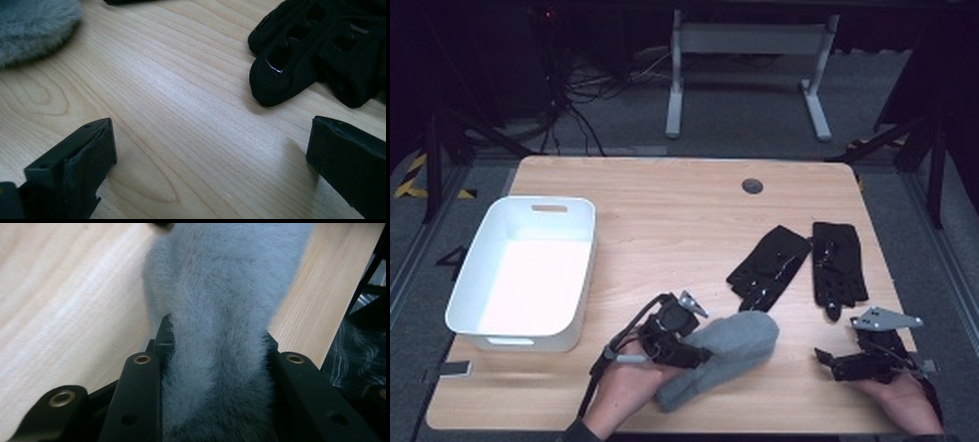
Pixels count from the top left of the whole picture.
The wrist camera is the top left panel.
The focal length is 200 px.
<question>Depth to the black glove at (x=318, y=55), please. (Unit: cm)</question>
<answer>10.5</answer>
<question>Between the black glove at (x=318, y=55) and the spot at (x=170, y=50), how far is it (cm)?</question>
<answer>8.5</answer>
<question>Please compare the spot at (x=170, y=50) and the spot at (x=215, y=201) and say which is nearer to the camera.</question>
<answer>spot at (x=215, y=201)</answer>
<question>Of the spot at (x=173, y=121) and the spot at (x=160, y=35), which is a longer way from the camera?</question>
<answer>spot at (x=160, y=35)</answer>
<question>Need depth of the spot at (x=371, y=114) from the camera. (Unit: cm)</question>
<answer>10.7</answer>
